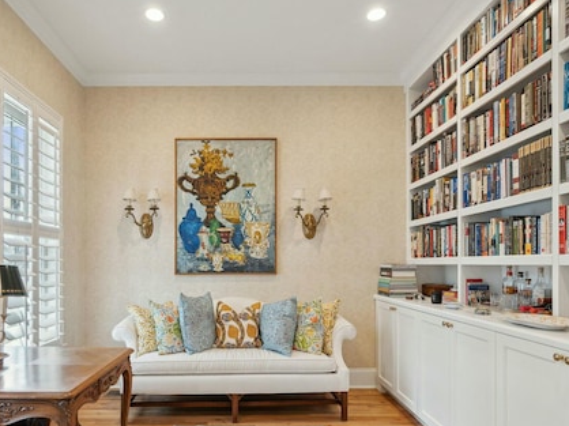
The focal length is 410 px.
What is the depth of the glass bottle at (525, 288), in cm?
265.8
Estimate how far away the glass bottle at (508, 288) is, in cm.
270.1
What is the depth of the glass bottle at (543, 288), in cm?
250.6
